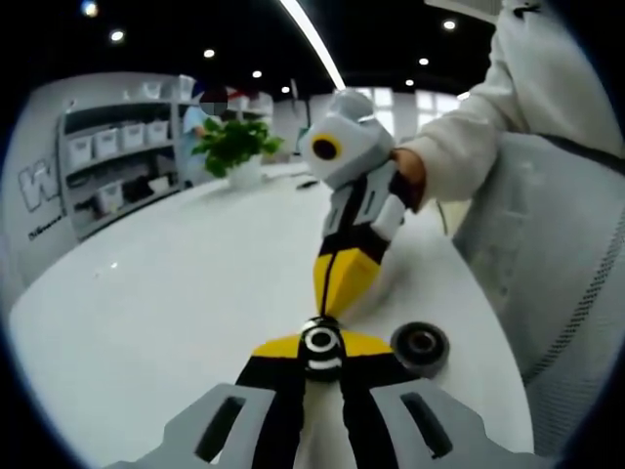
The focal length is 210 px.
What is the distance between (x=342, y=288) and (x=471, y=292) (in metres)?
0.15

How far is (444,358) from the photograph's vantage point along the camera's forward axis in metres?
0.10

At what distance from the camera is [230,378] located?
110 millimetres

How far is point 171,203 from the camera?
0.74m

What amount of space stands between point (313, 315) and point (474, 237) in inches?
9.73

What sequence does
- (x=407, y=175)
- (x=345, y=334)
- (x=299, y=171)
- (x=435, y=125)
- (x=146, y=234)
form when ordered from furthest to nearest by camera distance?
1. (x=299, y=171)
2. (x=146, y=234)
3. (x=435, y=125)
4. (x=407, y=175)
5. (x=345, y=334)

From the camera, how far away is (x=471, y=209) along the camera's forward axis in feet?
0.81

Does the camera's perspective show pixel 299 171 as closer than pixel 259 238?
No

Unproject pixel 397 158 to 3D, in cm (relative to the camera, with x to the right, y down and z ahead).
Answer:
(7.8, -7.8, 17.8)

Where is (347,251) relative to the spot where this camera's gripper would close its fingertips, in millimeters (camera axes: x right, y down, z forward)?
(17, -50, 28)

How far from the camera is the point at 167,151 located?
211.7cm

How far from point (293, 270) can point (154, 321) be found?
16.9cm

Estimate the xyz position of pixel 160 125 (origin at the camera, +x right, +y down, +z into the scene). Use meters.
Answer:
(-1.699, -1.238, 1.509)

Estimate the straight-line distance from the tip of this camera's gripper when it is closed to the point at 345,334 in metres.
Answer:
0.01

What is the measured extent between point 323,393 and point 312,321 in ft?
0.17

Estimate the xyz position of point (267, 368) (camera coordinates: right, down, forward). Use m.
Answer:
(-0.020, 0.051, 0.069)

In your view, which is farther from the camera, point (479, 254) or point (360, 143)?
point (479, 254)

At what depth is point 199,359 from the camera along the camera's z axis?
4.80 inches

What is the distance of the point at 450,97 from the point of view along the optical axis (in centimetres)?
341.3

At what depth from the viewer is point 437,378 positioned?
0.10 m

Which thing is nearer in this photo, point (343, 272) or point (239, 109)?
point (343, 272)

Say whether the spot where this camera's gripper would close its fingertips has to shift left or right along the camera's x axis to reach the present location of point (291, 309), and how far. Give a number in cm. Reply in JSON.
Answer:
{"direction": "left", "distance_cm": 2.6}

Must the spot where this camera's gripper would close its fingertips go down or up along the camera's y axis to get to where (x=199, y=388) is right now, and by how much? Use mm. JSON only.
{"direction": "down", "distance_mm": 44}

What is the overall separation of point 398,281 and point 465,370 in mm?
116

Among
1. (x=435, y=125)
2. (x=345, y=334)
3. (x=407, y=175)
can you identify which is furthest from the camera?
(x=435, y=125)

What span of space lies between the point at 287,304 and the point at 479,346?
17.3 cm

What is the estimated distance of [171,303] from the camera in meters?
0.18
